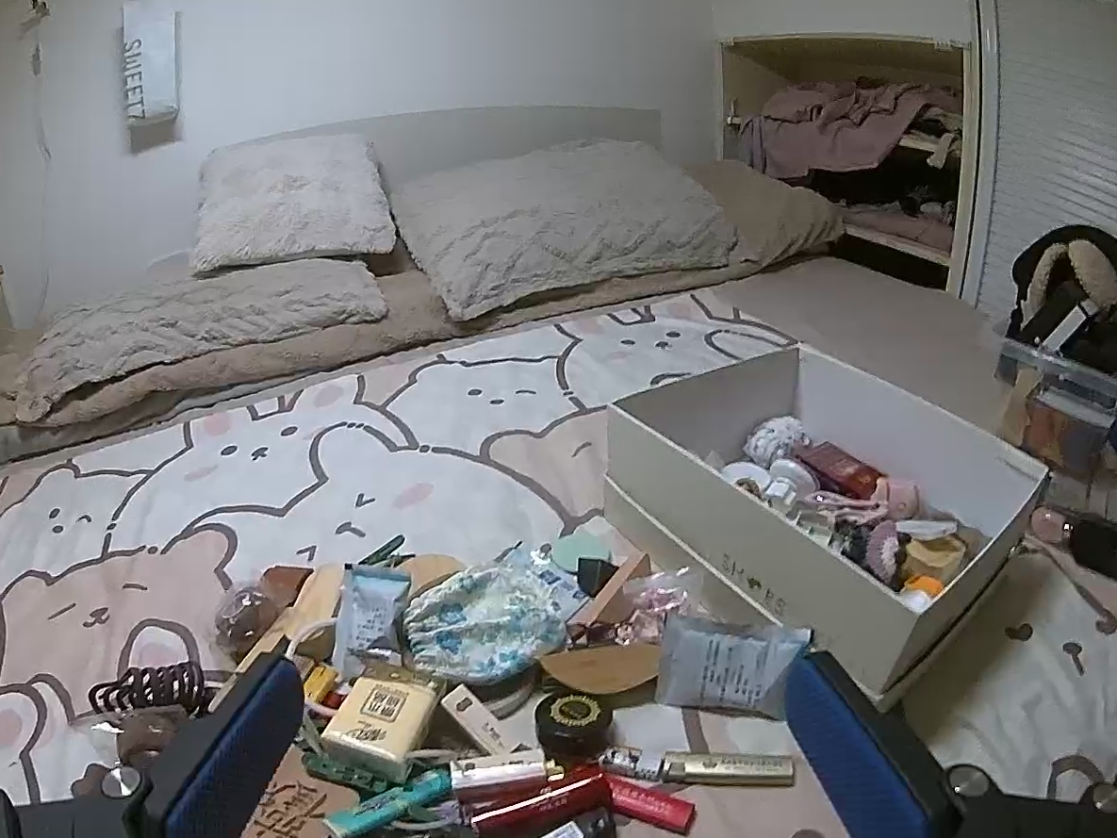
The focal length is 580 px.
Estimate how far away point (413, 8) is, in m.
0.955
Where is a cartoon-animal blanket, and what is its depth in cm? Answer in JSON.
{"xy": [167, 506], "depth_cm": 59.3}
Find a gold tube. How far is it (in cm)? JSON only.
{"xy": [728, 769], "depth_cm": 31.0}
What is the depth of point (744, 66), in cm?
132.6
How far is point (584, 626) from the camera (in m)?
0.406
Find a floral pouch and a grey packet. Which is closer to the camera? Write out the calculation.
Floral pouch: at (484, 618), depth ≈ 39.4 cm
Grey packet: at (720, 662), depth ≈ 34.8 cm
Compare the depths: 34.8 < 39.4
Closer: grey packet
